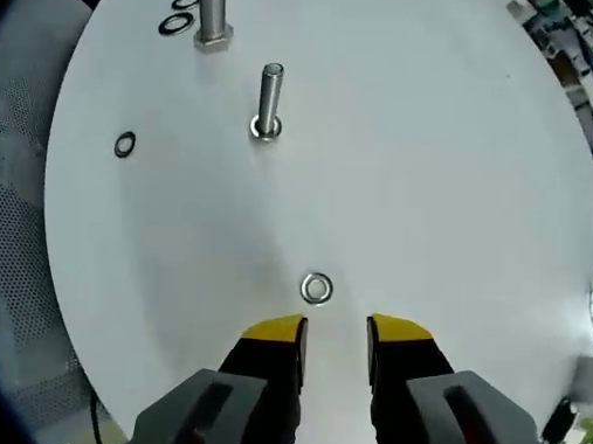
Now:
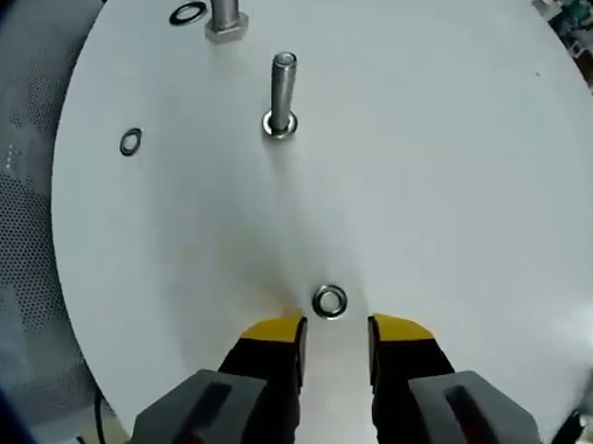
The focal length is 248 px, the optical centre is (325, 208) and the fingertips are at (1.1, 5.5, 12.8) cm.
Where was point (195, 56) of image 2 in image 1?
[184, 65]
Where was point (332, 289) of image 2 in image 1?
[318, 277]
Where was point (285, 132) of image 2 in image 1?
[271, 135]
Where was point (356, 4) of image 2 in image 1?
[336, 15]
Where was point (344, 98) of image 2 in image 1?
[325, 104]
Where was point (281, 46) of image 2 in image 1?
[267, 56]
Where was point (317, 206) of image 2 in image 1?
[302, 203]
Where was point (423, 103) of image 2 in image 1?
[399, 108]
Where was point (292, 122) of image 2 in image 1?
[277, 125]
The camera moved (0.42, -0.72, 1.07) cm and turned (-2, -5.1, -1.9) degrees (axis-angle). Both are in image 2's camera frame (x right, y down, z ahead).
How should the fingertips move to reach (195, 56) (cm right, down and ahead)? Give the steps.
Same point in image 1: (184, 65)
Lens distortion: too large to triangulate
Depth ≈ 13.6 cm
Right of the camera ≈ -9.3 cm
Down from the camera ≈ -10.9 cm
Offset = (right, down, depth) - fingertips = (-9.3, -10.9, 13.6) - (1.1, 5.5, 12.8) = (-10.4, -16.4, 0.8) cm
Between the fingers? no
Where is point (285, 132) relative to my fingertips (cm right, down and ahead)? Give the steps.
Same point in image 1: (271, 135)
Lens distortion: too large to triangulate
Depth ≈ 13.3 cm
Right of the camera = (x - centre x) * depth / focal length = (285 - 325) * 13.3 / 248 = -2.1 cm
Down from the camera = (y - centre y) * depth / focal length = (132 - 208) * 13.3 / 248 = -4.1 cm
Offset = (right, down, depth) - fingertips = (-2.1, -4.1, 13.3) - (1.1, 5.5, 12.8) = (-3.2, -9.6, 0.5) cm
Between the fingers? no
